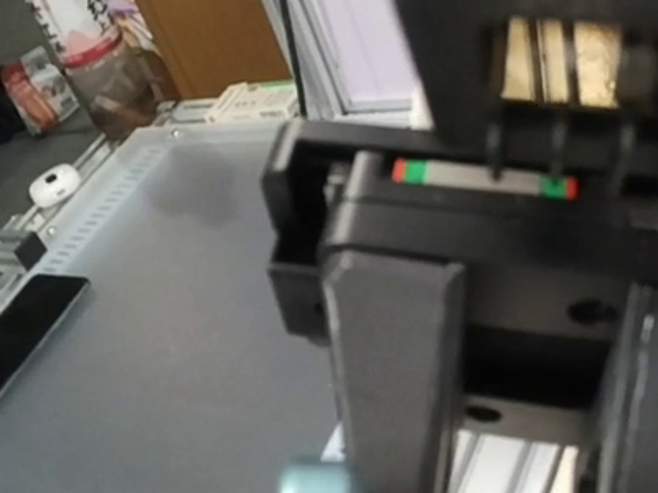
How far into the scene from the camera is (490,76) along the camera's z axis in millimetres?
85

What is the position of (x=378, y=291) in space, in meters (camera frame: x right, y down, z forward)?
(0.007, 0.007, 0.127)

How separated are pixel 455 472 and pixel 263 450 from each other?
4.73 inches

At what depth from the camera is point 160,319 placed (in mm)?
621

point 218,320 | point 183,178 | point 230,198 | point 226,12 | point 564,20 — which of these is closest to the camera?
point 564,20

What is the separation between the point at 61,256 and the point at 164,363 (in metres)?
0.22

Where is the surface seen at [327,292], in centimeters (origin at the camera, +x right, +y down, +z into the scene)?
(0.0, 0.7, 12.9)

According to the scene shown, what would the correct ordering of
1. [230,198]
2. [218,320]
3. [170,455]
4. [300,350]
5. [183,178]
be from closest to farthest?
[170,455], [300,350], [218,320], [230,198], [183,178]

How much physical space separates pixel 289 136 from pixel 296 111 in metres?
0.65

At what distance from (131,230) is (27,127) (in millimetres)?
2768

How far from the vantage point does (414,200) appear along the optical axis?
135mm

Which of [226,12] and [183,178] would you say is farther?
[226,12]

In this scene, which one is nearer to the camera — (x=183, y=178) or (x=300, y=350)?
(x=300, y=350)

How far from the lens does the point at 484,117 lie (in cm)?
9.4

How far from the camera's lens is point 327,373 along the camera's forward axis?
0.52 m

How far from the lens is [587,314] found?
132 millimetres

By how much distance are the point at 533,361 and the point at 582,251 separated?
0.04 m

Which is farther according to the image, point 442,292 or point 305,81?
point 305,81

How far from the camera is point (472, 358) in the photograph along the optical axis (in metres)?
0.16

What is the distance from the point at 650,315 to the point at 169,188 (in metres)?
0.69

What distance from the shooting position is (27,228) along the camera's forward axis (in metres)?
0.81

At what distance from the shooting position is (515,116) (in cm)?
9.5

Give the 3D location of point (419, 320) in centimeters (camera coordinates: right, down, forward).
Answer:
(1.3, 1.1, 12.4)
